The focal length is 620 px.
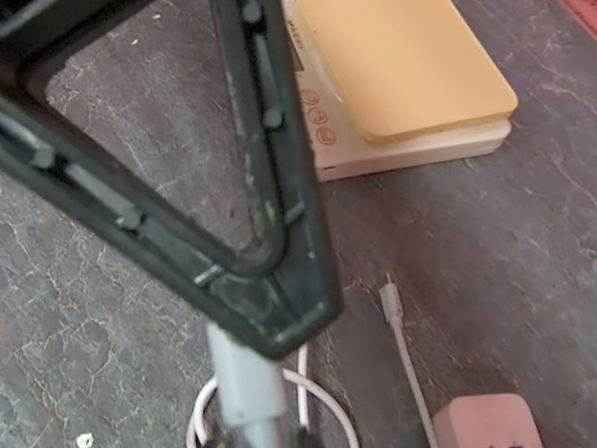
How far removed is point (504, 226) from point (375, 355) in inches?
5.21

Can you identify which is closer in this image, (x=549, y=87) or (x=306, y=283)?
(x=306, y=283)

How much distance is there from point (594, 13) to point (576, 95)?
5.13 inches

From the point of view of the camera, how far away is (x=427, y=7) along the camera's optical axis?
449 millimetres

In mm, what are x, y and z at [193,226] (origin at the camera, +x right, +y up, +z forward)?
(-17, 0, 97)

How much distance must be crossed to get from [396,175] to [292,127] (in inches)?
12.82

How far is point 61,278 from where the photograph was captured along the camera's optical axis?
1.034 feet

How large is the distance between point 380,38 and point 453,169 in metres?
0.097

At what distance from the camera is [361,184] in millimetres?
401

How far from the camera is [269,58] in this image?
0.300ft

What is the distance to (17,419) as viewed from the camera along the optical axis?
282mm

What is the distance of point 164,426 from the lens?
299 millimetres

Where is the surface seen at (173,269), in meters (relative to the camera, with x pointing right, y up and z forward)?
(-0.019, -0.006, 0.095)

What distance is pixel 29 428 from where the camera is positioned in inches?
11.09

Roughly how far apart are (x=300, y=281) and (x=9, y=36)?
0.056 m

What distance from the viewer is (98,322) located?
31.1cm

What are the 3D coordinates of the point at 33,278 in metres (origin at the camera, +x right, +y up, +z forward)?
(-0.135, -0.024, 0.311)

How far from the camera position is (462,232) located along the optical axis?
0.406 metres

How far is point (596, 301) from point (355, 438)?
18.7 centimetres
